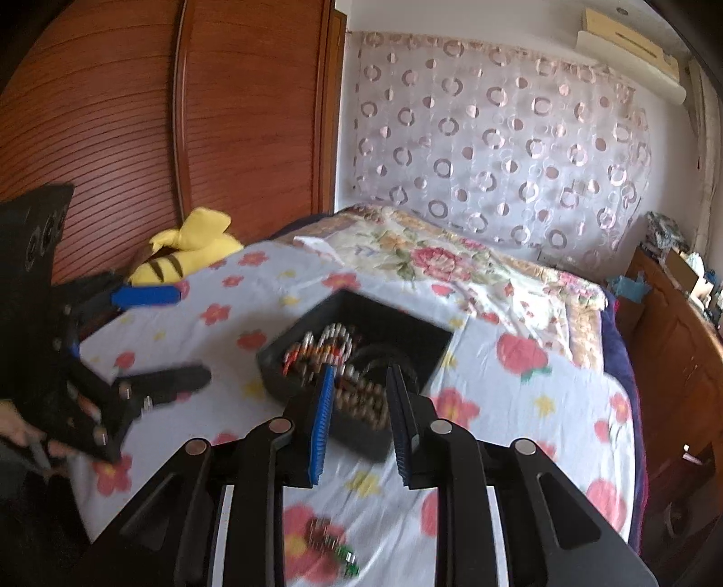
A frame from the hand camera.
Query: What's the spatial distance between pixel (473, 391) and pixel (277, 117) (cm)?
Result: It comes to 114.9 cm.
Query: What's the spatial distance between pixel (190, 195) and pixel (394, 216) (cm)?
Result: It comes to 94.6 cm.
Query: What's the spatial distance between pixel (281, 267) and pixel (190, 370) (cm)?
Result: It comes to 33.1 cm.
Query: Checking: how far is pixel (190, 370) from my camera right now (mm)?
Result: It's 119 mm away.
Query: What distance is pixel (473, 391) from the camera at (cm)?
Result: 25.9 cm, roughly.
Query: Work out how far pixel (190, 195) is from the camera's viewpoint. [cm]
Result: 73.0 cm.
